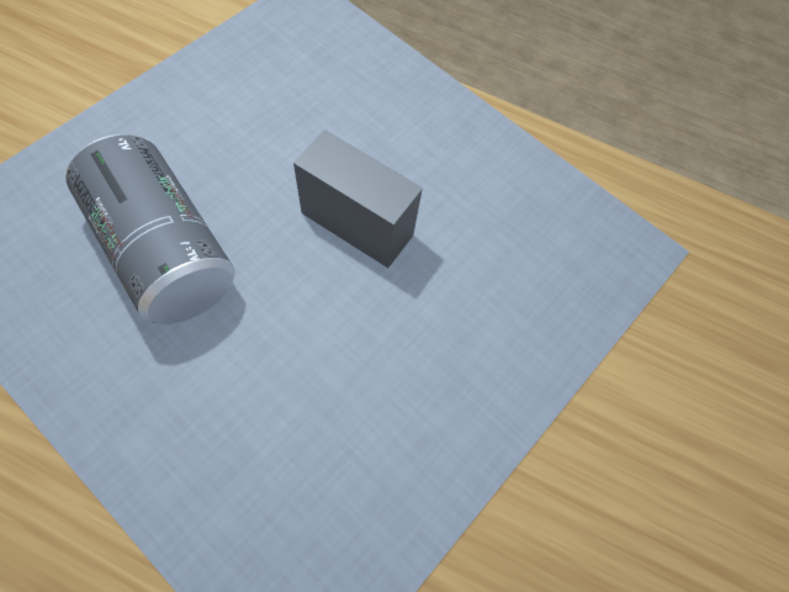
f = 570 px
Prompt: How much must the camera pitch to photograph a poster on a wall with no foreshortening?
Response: 66°

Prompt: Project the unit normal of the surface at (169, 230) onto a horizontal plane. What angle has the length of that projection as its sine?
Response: 18°

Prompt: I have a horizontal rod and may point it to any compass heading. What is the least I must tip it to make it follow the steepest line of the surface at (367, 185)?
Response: 0°

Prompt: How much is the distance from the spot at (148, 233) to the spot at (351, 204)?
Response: 12.9 cm

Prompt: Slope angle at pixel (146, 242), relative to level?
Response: 10°

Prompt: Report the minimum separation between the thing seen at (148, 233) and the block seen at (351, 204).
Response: 6.8 cm

